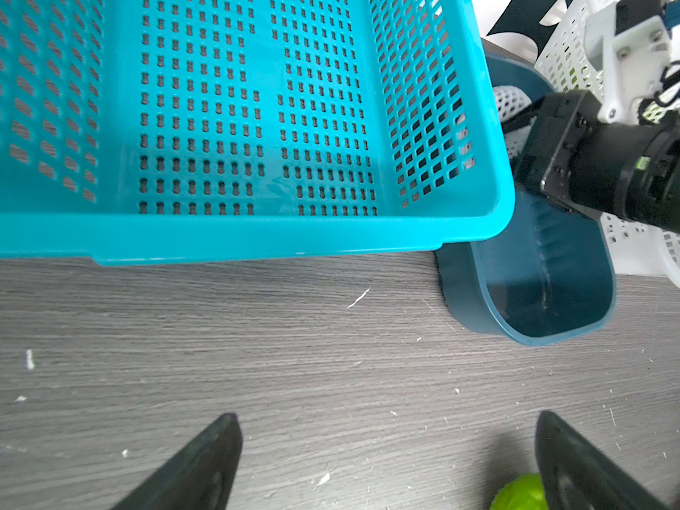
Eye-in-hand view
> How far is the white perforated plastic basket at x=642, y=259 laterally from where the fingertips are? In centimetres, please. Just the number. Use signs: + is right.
23.5
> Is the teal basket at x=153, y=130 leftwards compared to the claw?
Yes.
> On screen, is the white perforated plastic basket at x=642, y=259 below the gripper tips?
No.
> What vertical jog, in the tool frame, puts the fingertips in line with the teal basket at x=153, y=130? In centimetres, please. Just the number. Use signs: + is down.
-6.9
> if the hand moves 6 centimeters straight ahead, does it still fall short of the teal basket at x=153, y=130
Yes.
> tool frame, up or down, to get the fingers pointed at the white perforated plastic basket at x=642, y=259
down
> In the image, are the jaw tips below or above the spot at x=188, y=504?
Above.
